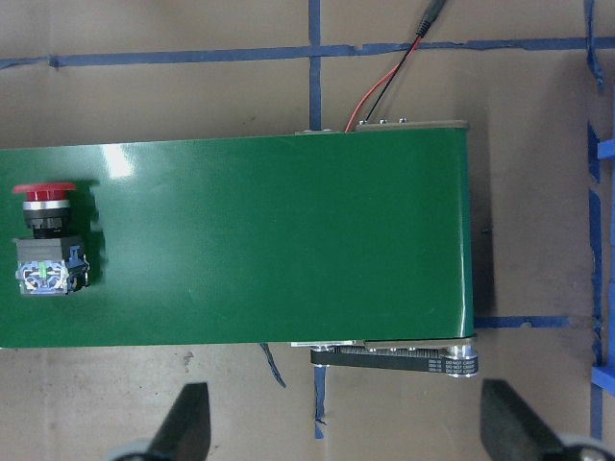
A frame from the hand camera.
Query: Please tell me the depth of the red-capped button as seen from the camera.
Result: It's roughly 32.1 cm from the lens.
Query: How far across, left or right, is the red-capped button from the jaws?
Result: Around 19.9 cm left.
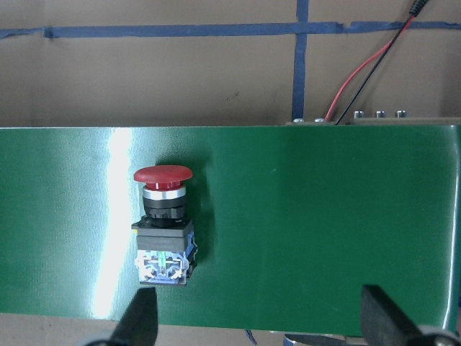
Query: Please tell me the depth of the red-capped button as seen from the camera.
Result: It's roughly 22.3 cm from the lens.
Query: How far across, left or right, is the red-capped button from the jaws?
Result: Around 5.7 cm left.
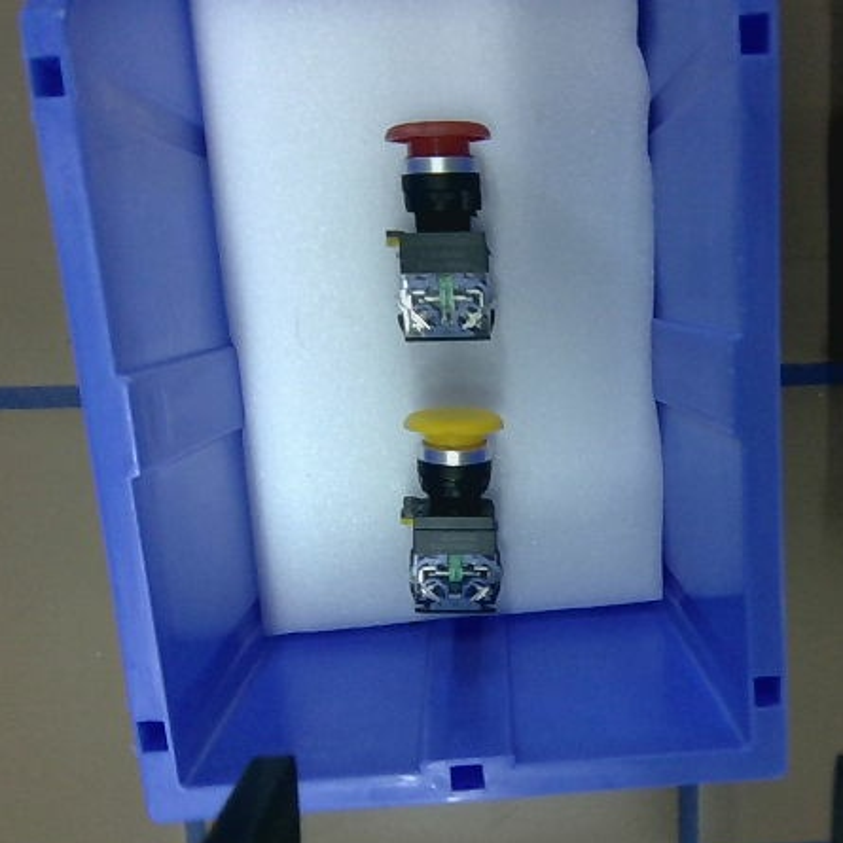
Query: Please tell me the depth of the blue bin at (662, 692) as seen from the camera.
Result: It's roughly 30.9 cm from the lens.
Query: How far across, left or right, is the blue bin from the jaws?
Result: Around 4.2 cm right.
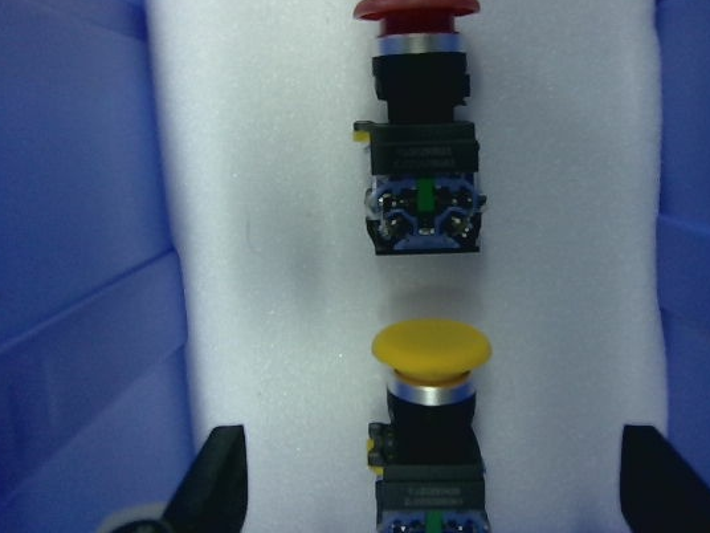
Query: Please tell me the depth of the blue bin at (74, 313) as seen from the camera.
Result: It's roughly 15.2 cm from the lens.
Query: How far across, left or right, is the red-capped button at (424, 9) from the jaws?
Result: Around 0.3 cm left.
